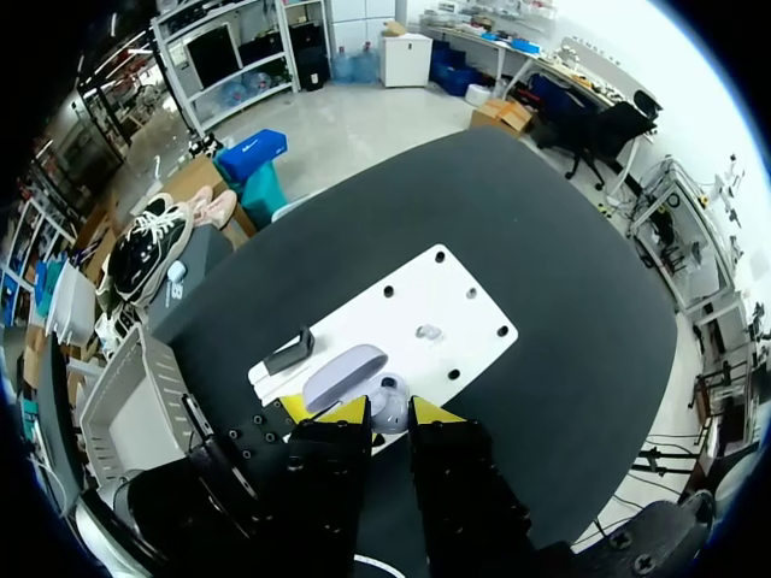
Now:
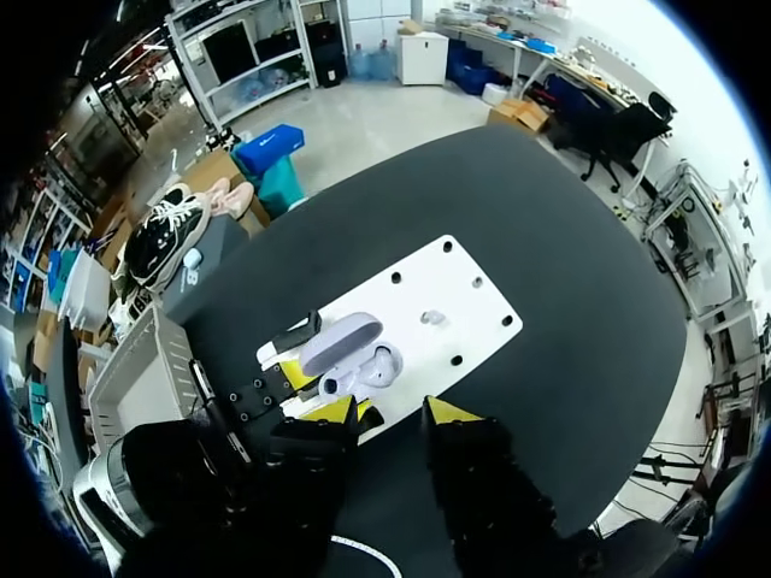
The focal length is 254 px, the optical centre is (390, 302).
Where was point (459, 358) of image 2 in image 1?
[456, 372]
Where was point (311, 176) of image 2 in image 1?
[294, 181]
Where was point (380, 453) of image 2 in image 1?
[385, 468]
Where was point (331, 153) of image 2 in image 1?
[314, 157]
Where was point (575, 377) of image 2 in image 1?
[570, 382]
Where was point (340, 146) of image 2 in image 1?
[323, 150]
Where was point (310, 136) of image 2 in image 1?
[292, 140]
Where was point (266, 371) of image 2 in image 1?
[266, 407]
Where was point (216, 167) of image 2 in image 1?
[198, 175]
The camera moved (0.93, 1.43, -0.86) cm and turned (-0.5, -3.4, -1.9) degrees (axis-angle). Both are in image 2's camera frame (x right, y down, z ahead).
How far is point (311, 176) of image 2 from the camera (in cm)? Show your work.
Same point in image 1: (294, 181)
Lens distortion: too large to triangulate
Depth by eye ≈ 143.1 cm
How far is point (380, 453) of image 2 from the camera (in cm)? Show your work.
Same point in image 1: (385, 468)
Lens distortion: too large to triangulate
Depth by eye ≈ 24.9 cm
